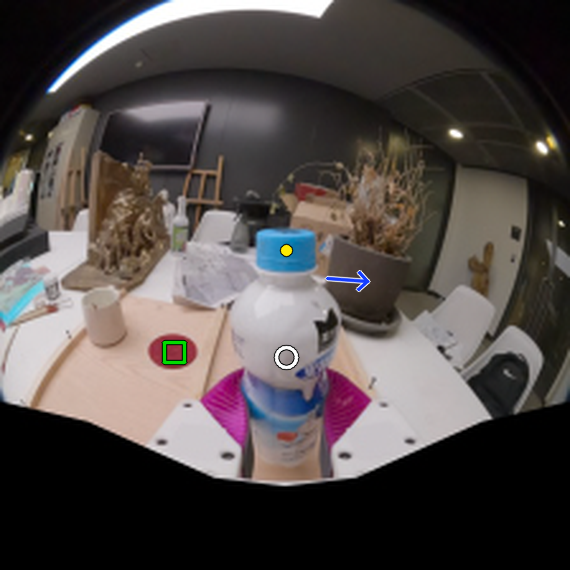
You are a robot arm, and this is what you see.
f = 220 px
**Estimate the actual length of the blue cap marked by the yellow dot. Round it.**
Roughly 2 cm.

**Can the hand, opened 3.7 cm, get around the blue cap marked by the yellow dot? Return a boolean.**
true

